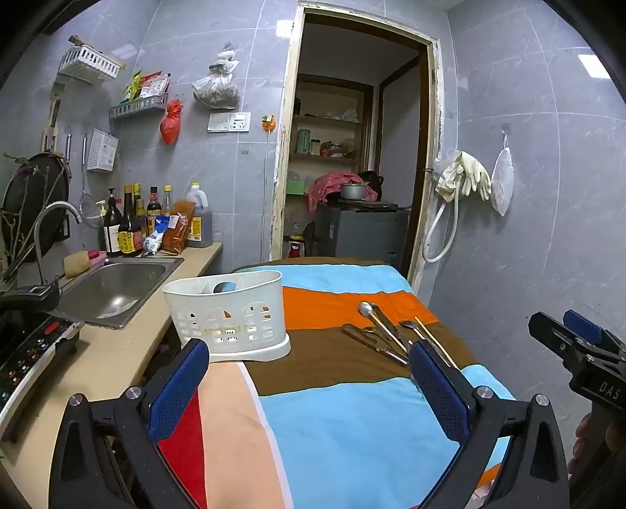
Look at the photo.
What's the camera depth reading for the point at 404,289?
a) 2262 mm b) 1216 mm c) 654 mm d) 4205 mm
c) 654 mm
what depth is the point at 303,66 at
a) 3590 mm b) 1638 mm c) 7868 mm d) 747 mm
b) 1638 mm
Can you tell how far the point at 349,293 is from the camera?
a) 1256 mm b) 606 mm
b) 606 mm
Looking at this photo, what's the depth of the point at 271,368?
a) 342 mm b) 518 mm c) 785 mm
a) 342 mm
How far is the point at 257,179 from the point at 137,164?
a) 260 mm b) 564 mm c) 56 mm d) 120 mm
b) 564 mm
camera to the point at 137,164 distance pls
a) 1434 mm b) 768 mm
b) 768 mm
